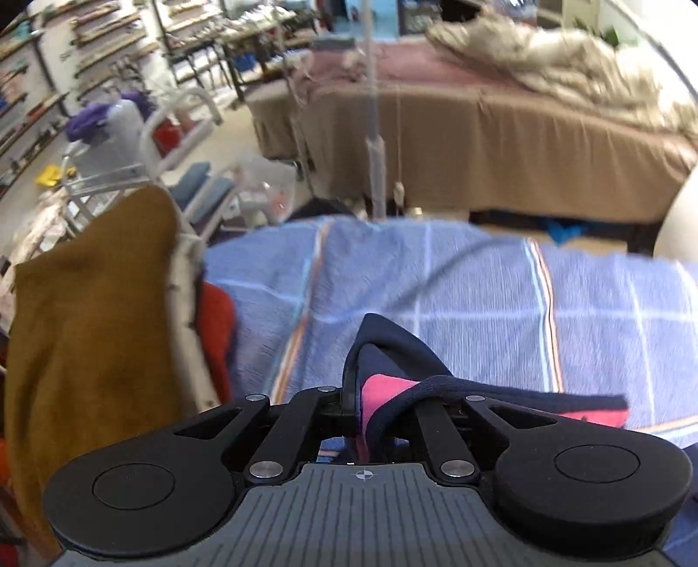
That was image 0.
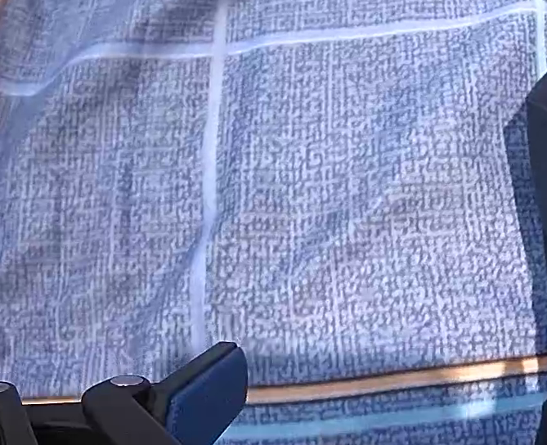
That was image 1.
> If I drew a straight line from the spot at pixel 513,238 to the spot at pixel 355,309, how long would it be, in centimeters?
6.4
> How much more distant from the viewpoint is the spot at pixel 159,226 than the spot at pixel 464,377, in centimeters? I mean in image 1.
3.5
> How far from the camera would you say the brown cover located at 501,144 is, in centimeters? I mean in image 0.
88.2
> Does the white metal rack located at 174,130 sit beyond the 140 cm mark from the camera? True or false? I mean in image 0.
false
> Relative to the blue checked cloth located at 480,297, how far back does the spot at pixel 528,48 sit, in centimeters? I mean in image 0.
30.4
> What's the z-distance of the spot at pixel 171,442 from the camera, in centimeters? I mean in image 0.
6.4
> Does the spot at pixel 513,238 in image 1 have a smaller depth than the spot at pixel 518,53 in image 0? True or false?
true
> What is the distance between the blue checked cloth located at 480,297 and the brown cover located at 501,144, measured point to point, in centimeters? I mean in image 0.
79.9
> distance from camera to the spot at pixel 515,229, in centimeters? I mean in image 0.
118.6
